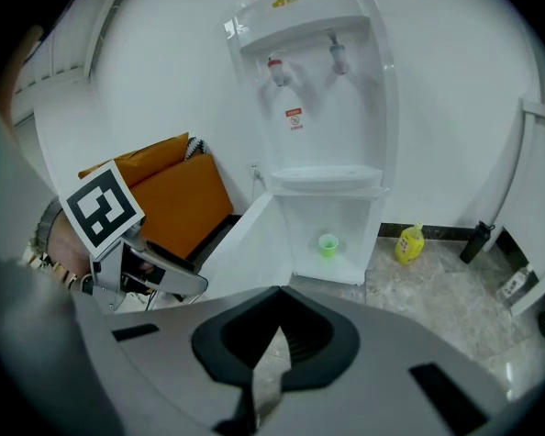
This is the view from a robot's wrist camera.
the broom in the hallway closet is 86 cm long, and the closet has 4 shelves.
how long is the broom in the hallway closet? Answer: 86 cm
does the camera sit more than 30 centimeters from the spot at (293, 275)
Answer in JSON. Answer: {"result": true}
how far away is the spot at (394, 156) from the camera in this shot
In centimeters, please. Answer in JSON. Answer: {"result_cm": 19.2}
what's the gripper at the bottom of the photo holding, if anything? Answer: nothing that i can see
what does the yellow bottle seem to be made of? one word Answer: plastic
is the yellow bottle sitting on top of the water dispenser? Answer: no, it's on the floor
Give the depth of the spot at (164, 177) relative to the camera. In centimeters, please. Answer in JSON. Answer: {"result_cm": 50.8}
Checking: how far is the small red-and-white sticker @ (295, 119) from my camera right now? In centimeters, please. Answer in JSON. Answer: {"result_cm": 25.8}
